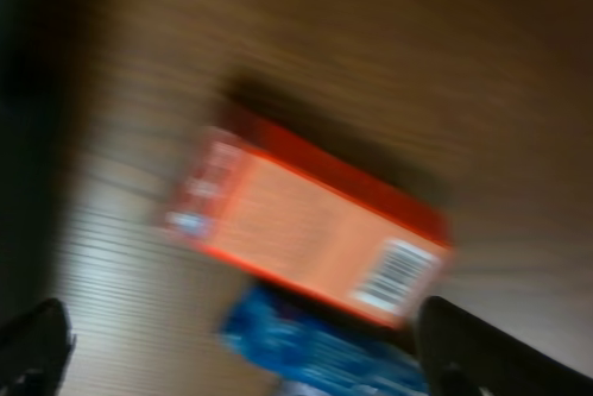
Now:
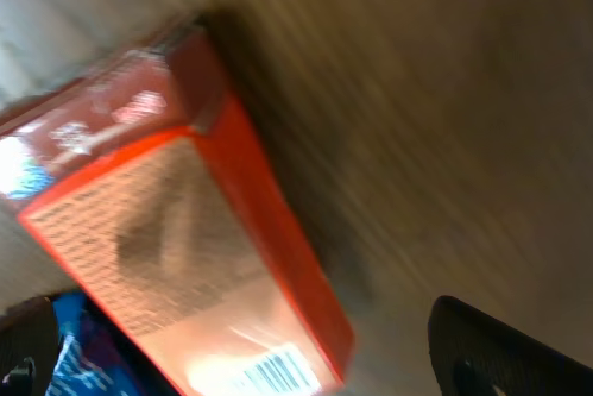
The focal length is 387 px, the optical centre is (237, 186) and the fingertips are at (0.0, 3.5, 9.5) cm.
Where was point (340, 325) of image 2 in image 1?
[428, 215]
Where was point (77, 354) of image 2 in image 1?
[277, 316]
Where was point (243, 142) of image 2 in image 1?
[283, 141]
